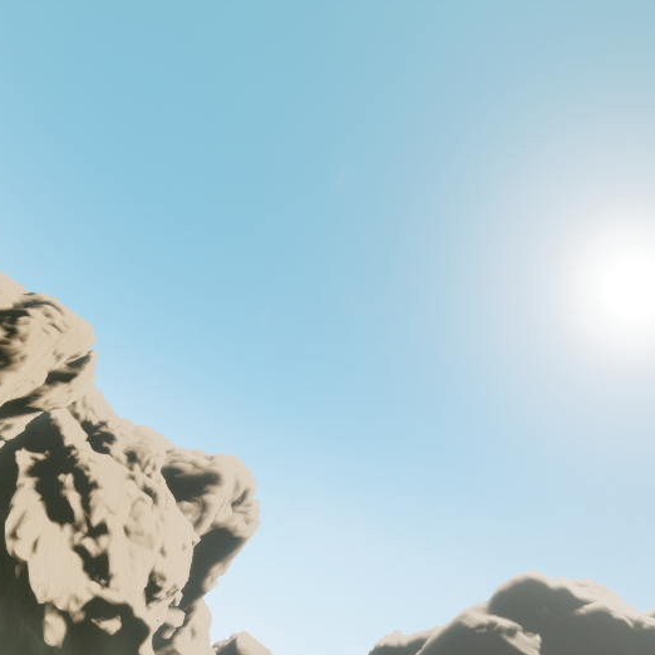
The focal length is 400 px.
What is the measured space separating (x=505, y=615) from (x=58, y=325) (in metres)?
82.8

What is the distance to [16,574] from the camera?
36789mm

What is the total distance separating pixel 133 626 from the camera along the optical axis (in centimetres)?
3973

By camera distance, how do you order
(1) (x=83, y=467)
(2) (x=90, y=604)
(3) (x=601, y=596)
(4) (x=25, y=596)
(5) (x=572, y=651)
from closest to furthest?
(4) (x=25, y=596) < (2) (x=90, y=604) < (1) (x=83, y=467) < (5) (x=572, y=651) < (3) (x=601, y=596)

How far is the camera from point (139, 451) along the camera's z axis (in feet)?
209

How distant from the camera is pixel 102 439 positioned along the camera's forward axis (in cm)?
6145

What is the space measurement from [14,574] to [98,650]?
36.1 feet

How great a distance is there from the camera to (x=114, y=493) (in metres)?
51.4

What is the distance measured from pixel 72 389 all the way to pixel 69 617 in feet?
73.8

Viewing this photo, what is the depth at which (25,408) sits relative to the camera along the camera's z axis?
41.2 meters

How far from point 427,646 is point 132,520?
179ft

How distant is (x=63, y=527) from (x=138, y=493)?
1141cm

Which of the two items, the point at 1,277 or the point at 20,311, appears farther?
the point at 1,277

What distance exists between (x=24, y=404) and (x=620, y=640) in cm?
9178

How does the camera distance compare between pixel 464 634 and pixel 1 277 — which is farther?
pixel 464 634

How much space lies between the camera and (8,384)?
117 feet

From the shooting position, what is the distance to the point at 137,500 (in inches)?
2146

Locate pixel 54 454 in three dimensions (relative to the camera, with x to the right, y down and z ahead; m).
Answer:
(-37.72, 17.49, 53.58)

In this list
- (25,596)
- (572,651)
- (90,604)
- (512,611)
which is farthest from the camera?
(512,611)

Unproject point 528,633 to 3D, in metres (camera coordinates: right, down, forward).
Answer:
(31.52, 48.34, 67.28)

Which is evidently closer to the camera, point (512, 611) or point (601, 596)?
point (512, 611)

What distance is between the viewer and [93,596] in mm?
40043

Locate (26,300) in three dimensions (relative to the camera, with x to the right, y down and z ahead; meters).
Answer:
(-32.44, -2.90, 41.19)
